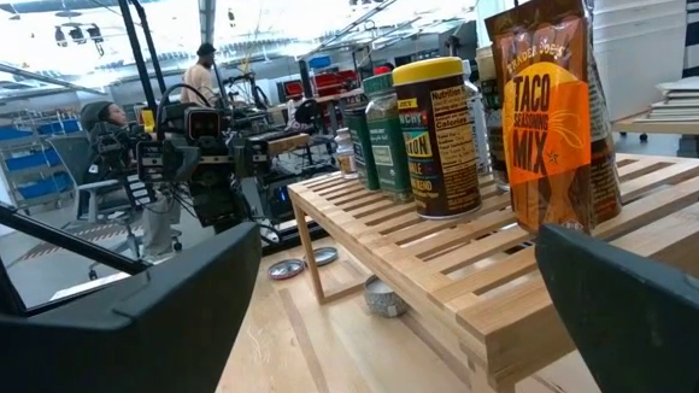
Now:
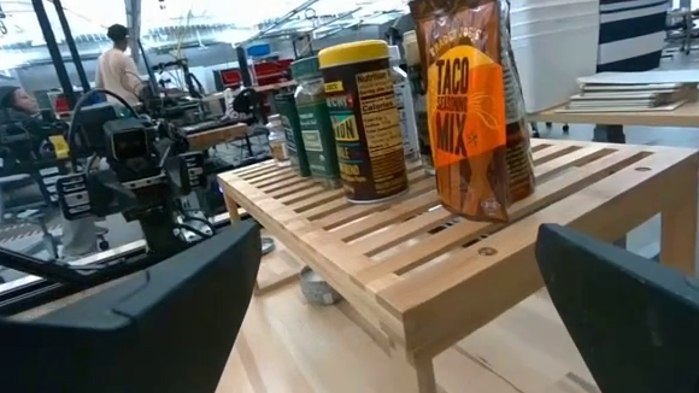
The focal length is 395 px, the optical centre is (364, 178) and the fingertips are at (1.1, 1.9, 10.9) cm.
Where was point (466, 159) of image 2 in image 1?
[546, 177]
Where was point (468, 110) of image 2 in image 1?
[548, 128]
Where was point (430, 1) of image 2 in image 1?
[508, 18]
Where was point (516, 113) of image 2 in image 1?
[602, 130]
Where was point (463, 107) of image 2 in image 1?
[543, 125]
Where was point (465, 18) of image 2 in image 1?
[547, 35]
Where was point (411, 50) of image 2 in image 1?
[485, 64]
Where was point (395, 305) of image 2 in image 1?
[477, 327]
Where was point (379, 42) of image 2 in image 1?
[453, 59]
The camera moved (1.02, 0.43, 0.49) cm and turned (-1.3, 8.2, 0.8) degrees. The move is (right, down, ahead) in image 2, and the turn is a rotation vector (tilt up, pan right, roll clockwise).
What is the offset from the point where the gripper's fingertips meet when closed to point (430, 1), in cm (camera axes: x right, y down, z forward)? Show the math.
Same point in image 1: (508, 18)
Lens distortion: small
With the camera's turn undone = (508, 18) rotated by (1.3, -8.2, -0.8) degrees = (446, 13)
Disparity in x = 446 − 430 = 16 px
Pixels from centre = 446 − 364 = 82 px
Depth = (focal length × move right − pixels from centre × move ahead) / disparity = (395 × 1.02 − 82 × 0.49) / 16 = (402.9 − 40.18) / 16 = 362.72 / 16 = 22.7 cm
Right of the camera = (x − centre x) × depth / focal length = (430 − 364) × 22.7 / 395 = 3.8 cm
Down from the camera = (y − centre y) × depth / focal length = (1 − 178) × 22.7 / 395 = -10.2 cm
From the fingertips = (right, down, depth) − fingertips = (3.8, -10.2, 22.7) − (1.1, 1.9, 10.9) = (2.7, -12.1, 11.8) cm
Between the fingers? no
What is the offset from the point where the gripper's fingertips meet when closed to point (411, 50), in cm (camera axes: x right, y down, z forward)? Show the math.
Same point in image 1: (485, 64)
Lens distortion: small
With the camera's turn undone = (485, 64) rotated by (1.3, -8.2, -0.8) degrees = (424, 57)
Disparity in x = 424 − 411 = 13 px
Pixels from centre = 424 − 364 = 60 px
Depth = (focal length × move right − pixels from centre × move ahead) / disparity = (395 × 1.02 − 60 × 0.49) / 13 = (402.9 − 29.4) / 13 = 373.5 / 13 = 28.7 cm
Right of the camera = (x − centre x) × depth / focal length = (411 − 364) × 28.7 / 395 = 3.4 cm
Down from the camera = (y − centre y) × depth / focal length = (50 − 178) × 28.7 / 395 = -9.3 cm
From the fingertips = (right, down, depth) − fingertips = (3.4, -9.3, 28.7) − (1.1, 1.9, 10.9) = (2.3, -11.2, 17.8) cm
Between the fingers? no
